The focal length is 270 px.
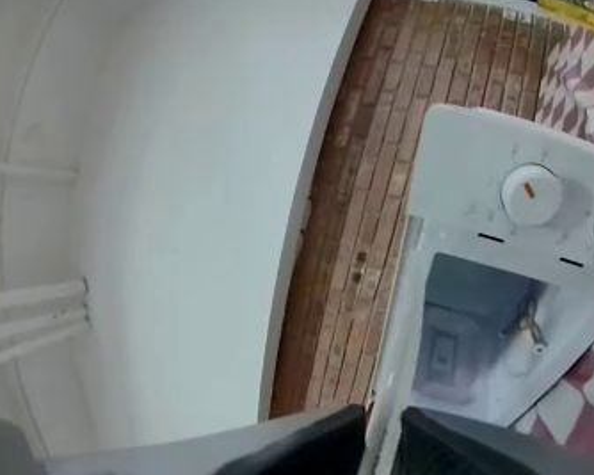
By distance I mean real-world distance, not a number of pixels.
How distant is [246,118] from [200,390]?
1175mm

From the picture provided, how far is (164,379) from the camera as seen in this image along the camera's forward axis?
1.30m

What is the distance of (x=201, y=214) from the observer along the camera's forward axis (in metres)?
1.13

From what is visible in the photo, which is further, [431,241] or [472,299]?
[472,299]

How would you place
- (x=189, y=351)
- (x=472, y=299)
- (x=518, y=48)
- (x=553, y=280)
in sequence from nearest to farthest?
(x=553, y=280) < (x=472, y=299) < (x=518, y=48) < (x=189, y=351)

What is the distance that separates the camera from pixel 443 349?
19.30 inches

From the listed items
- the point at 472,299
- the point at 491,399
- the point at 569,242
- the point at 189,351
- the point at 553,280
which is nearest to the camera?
the point at 569,242

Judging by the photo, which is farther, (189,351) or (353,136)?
(189,351)

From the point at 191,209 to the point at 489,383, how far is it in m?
1.18

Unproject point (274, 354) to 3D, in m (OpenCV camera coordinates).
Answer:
(-0.107, 0.468, 1.057)

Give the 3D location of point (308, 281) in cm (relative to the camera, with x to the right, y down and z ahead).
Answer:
(4.1, 17.3, 105.9)

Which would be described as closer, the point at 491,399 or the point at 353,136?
the point at 491,399

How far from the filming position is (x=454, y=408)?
1.144 ft

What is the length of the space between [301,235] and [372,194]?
31.7 cm

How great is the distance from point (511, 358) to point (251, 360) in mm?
920

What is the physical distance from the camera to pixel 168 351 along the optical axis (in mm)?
1267

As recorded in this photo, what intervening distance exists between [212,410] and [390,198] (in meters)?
1.22

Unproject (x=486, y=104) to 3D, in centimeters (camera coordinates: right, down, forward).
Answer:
(62.4, -50.3, 75.9)

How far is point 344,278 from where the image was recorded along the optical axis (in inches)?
38.98

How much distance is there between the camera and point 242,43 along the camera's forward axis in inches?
42.12

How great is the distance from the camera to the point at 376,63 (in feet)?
3.12

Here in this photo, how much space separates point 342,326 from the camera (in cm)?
99.1

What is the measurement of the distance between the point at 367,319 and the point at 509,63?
1117mm
